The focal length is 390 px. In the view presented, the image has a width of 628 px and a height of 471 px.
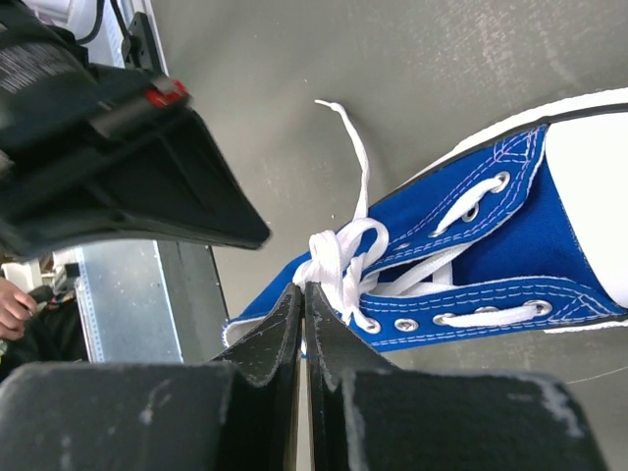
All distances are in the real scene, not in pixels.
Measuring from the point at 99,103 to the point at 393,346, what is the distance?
17.0cm

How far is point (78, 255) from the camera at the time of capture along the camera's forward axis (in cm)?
75.2

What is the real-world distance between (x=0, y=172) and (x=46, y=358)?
1029 millimetres

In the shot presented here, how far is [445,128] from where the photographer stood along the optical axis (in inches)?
8.08

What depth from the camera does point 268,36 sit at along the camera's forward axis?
299mm

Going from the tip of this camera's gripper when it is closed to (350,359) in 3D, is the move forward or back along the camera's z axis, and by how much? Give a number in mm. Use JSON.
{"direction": "back", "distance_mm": 71}

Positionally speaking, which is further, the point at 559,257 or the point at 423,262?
the point at 423,262

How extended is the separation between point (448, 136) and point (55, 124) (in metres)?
0.18

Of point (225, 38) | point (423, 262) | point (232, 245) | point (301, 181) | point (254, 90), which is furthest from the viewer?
point (225, 38)

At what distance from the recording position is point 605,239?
12.6cm

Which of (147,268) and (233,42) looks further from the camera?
(147,268)

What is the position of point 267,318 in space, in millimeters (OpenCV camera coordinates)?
(-13, 22, 105)

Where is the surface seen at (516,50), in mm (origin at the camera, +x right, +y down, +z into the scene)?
(94, -88, 177)

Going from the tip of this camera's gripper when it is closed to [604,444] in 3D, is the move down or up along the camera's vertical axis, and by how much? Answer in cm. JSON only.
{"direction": "down", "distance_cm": 7.1}

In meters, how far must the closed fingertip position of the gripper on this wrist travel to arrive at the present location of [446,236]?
0.07

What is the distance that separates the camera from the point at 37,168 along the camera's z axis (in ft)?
0.49

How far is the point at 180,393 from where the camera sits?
0.105 ft

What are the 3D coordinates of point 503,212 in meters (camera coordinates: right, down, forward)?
(0.073, -0.010, 0.147)

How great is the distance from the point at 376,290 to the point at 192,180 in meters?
0.11

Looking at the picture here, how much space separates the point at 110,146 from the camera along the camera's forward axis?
6.58 inches

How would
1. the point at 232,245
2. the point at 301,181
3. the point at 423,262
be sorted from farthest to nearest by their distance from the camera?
the point at 301,181, the point at 232,245, the point at 423,262

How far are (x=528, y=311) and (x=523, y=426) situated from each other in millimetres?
125

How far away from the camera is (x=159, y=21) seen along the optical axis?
1.397ft

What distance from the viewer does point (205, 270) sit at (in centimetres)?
40.5

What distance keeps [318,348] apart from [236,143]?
0.29 metres

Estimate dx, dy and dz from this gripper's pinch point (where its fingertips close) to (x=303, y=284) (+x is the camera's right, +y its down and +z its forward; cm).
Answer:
(0.0, -0.2, 0.2)

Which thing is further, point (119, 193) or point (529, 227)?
point (119, 193)
